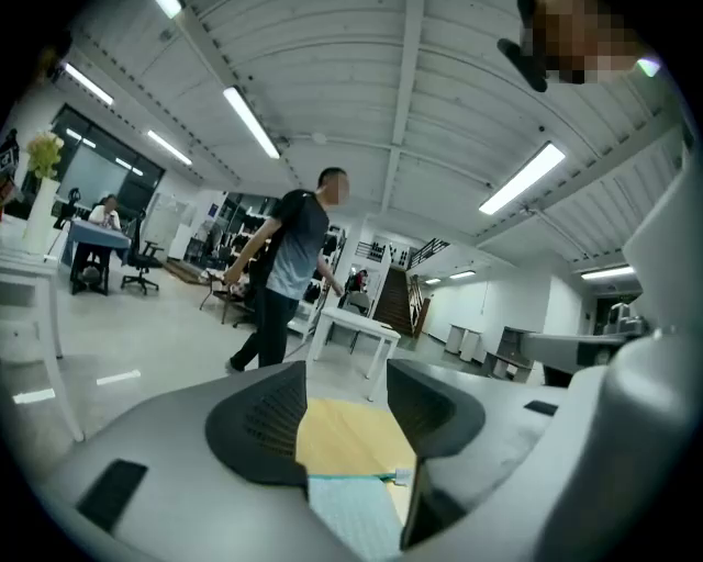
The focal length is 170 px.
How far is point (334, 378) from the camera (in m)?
1.744
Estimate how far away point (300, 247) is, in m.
0.915
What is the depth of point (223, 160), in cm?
258.2
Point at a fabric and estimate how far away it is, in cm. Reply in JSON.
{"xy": [293, 250], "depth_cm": 90.0}
